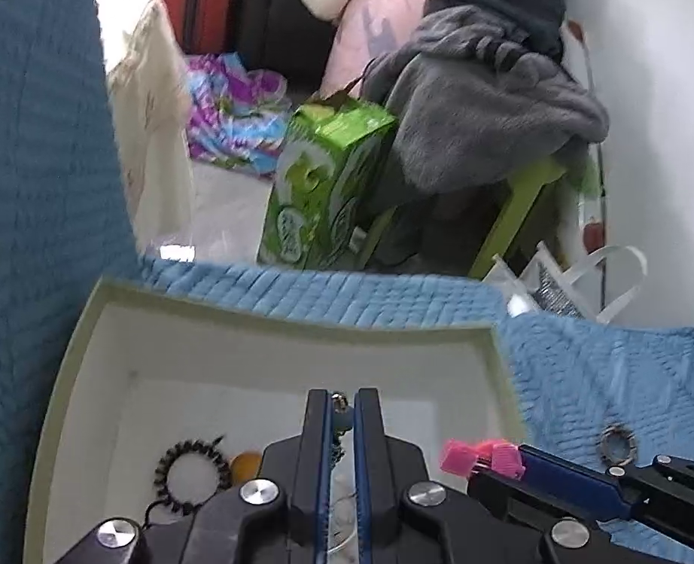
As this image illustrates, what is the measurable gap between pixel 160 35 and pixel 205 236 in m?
0.520

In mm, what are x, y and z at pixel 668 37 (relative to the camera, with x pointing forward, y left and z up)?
(635, -618, 468)

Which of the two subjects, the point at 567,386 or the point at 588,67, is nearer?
the point at 567,386

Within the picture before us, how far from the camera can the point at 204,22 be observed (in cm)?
124.6

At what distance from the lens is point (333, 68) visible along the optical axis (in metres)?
1.061

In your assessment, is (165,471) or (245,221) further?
(245,221)

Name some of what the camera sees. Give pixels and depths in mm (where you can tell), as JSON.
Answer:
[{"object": "pink bow hair clip", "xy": [467, 456], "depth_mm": 173}, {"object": "metal ring", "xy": [618, 443]}, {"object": "black bead bracelet", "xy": [193, 470]}, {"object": "open white box", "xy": [272, 328], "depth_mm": 257}, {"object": "green carton", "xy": [328, 180], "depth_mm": 741}]

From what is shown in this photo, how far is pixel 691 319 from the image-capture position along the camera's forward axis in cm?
63.2

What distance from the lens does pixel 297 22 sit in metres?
1.189

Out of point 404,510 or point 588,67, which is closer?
point 404,510

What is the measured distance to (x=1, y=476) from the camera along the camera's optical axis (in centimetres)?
14.4

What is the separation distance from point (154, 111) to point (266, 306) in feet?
1.247

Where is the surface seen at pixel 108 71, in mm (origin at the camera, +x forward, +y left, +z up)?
(366, 226, 201)

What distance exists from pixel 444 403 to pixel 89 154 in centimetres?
29.1

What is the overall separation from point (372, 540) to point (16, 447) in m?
0.185

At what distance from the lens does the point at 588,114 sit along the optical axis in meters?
0.606

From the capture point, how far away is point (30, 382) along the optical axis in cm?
18.4

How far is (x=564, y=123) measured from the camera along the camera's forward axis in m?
0.599
